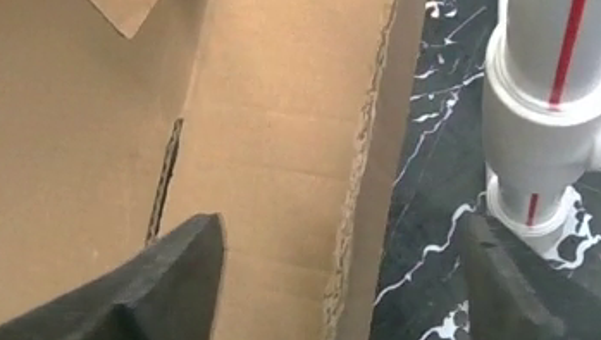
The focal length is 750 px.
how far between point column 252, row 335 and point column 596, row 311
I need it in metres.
0.108 metres

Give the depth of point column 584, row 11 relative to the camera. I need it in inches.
5.0 inches

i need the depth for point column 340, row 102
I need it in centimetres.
18.6 centimetres

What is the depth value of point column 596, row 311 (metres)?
0.089 metres

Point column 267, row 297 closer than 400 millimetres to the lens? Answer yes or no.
yes

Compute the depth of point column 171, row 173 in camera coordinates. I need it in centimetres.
21.0 centimetres

